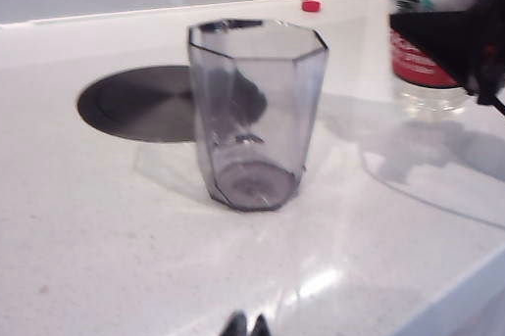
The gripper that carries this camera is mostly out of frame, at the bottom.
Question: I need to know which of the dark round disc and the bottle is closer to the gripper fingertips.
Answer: The closer one is the bottle.

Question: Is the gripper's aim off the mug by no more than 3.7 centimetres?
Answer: Yes.

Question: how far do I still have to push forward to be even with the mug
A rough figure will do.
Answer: The mug: 16 centimetres.

